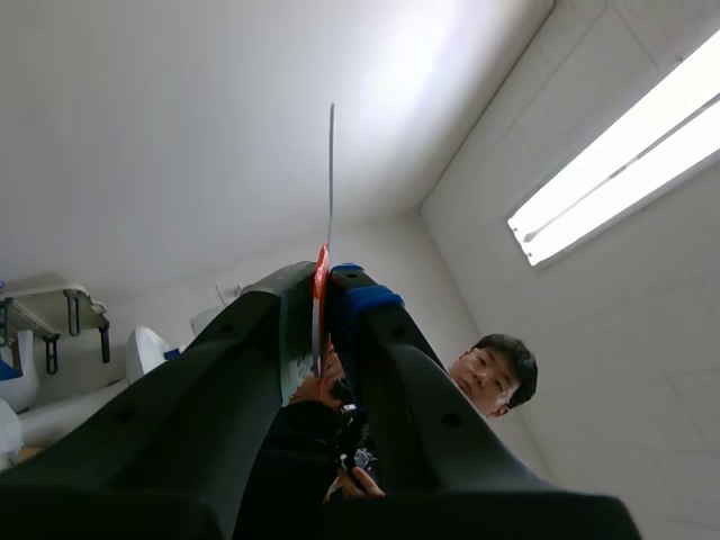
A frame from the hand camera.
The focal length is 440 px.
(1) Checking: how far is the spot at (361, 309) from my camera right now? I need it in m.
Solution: 0.10 m
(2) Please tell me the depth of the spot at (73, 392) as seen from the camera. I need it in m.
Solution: 2.31 m
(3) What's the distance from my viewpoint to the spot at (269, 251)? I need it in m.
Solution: 2.64 m
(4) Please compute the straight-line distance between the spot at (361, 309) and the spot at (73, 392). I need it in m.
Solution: 2.78 m
